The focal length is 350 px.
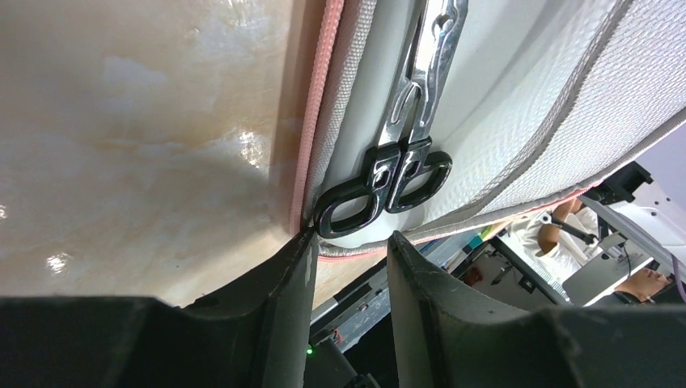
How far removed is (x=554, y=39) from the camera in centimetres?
13.2

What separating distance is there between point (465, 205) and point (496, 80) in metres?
0.092

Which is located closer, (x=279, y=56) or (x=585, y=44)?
(x=279, y=56)

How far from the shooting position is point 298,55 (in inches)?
3.48

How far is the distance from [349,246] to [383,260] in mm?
210

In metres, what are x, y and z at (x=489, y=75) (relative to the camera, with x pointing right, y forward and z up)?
(0.055, 0.135, 0.046)

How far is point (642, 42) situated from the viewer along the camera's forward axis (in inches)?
5.96

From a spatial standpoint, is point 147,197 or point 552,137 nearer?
point 147,197

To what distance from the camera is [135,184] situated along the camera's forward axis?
84mm

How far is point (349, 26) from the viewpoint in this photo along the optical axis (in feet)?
0.274

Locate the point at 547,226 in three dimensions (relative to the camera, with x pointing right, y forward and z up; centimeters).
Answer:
(98.2, 171.8, -16.2)

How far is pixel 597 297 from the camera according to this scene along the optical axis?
1.163m

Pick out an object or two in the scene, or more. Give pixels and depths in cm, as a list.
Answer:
- black scissors [389,180]: 14.2 cm

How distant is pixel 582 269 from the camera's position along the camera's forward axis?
126.7 centimetres

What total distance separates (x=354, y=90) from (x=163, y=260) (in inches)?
3.23

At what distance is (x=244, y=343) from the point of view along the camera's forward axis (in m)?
0.051

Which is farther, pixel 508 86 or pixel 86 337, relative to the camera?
pixel 508 86

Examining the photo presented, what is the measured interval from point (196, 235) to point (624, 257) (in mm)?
1404
